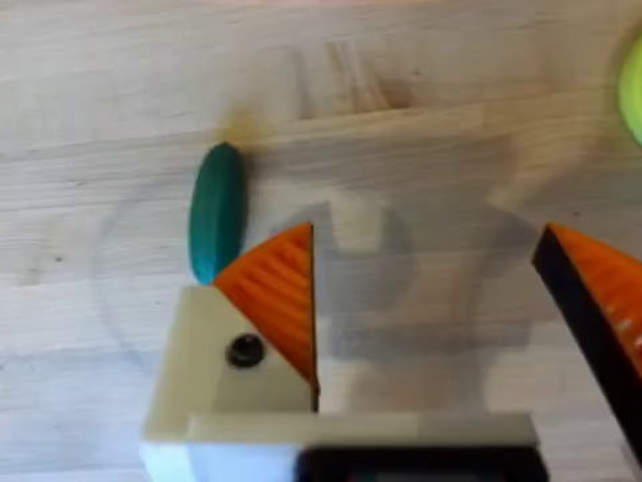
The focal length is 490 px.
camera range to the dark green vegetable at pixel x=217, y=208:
29.7 centimeters
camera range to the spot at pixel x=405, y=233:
32.6 centimeters
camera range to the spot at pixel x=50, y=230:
33.7 centimeters
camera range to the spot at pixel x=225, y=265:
30.2 centimeters
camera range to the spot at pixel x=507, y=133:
32.6 centimeters
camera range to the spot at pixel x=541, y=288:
32.0 centimeters
